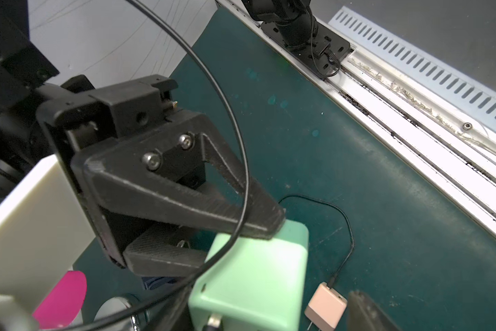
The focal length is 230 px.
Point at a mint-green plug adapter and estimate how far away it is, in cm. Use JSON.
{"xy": [249, 289], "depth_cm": 8.6}
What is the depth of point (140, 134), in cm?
11.0
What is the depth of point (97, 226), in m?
0.114
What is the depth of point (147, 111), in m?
0.114
